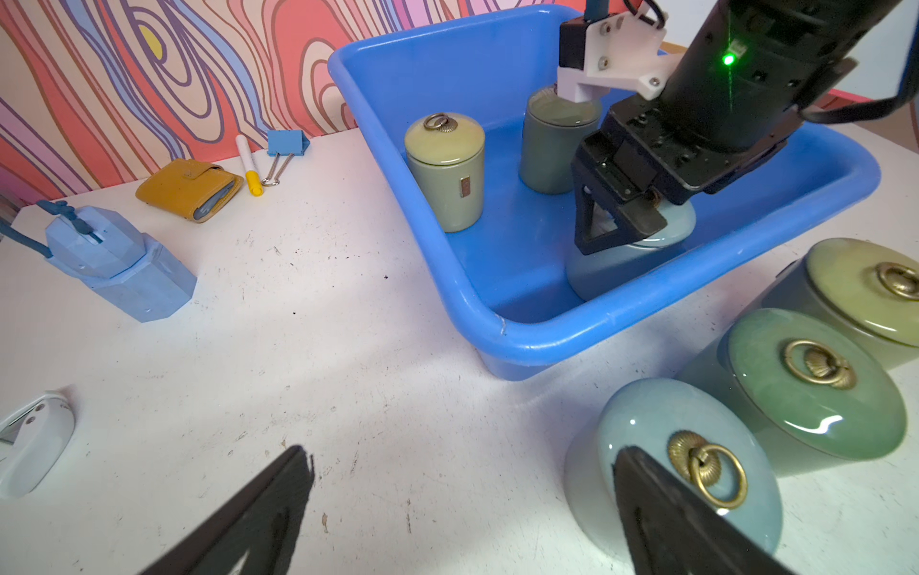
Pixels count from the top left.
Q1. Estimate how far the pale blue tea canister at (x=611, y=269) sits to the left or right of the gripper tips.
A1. right 11.5 cm

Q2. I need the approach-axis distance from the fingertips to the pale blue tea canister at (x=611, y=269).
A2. 16.1 cm

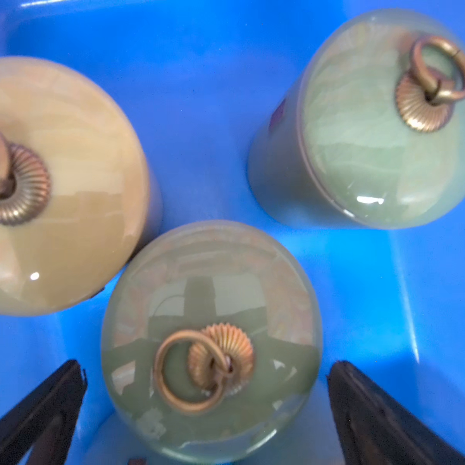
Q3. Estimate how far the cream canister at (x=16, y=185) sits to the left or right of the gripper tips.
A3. left 5.5 cm

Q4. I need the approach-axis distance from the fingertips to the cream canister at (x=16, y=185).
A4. 1.0 cm

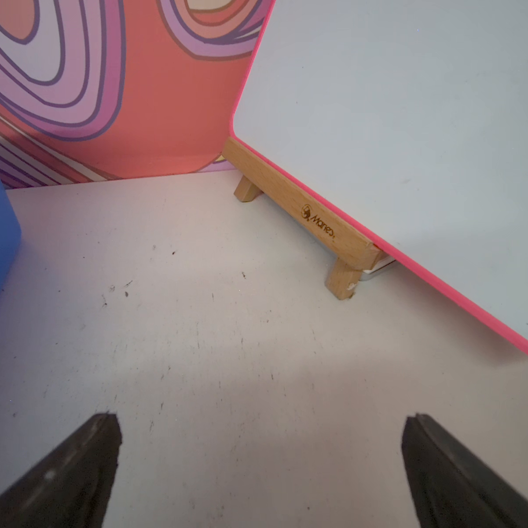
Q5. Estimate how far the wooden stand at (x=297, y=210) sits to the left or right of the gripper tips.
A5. right 2.3 cm

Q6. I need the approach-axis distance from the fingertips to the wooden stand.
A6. 17.5 cm

